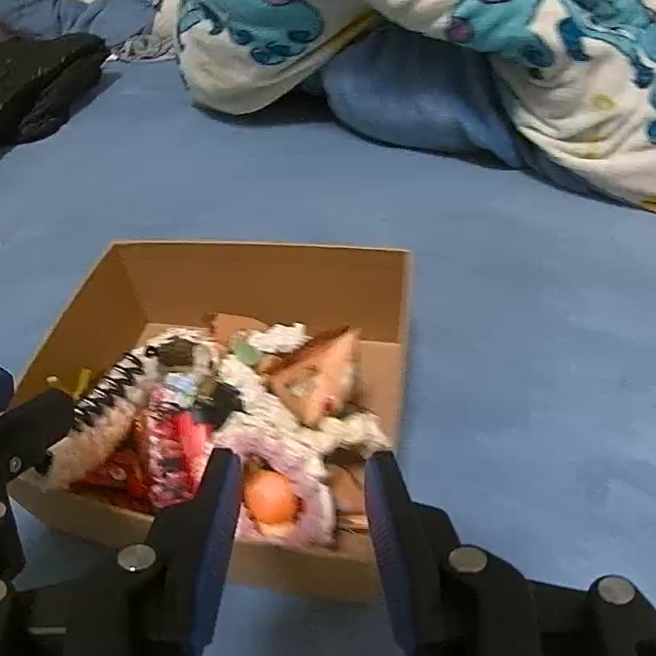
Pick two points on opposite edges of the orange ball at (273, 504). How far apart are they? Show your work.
Actual span ≈ 2.8 cm
Edge pixels: (256, 470), (283, 523)
Span in pixels = √((283 − 256)² + (523 − 470)²) = 59 px
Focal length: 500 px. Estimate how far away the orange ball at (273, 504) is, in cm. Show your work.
Depth = focal length × actual span / span in pixels = 500 × 2.8 / 59 = 23.7 cm
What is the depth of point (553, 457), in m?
0.261
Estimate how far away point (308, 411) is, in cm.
22.9
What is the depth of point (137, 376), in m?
0.279
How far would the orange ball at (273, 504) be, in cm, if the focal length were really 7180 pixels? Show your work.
Depth = focal length × actual span / span in pixels = 7180 × 2.8 / 59 = 340.7 cm
